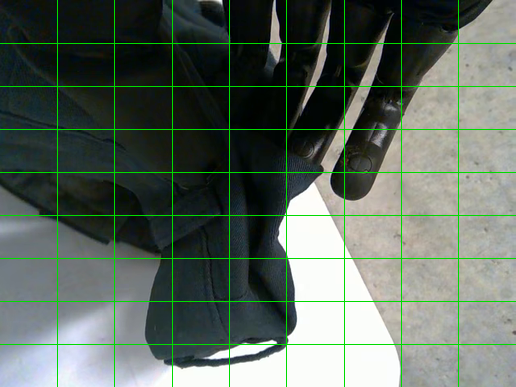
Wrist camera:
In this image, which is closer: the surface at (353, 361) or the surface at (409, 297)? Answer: The surface at (353, 361).
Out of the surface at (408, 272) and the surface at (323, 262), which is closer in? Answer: The surface at (323, 262), I think.
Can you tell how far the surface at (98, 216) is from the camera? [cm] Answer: Estimated at 23.5 cm.
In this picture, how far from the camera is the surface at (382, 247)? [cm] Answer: Somewhere near 65.0 cm.
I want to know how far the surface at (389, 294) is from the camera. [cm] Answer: That's 65.4 cm.
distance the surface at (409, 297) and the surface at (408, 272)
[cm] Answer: It's about 5.0 cm.
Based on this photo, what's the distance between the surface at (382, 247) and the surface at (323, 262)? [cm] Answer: 18.0 cm
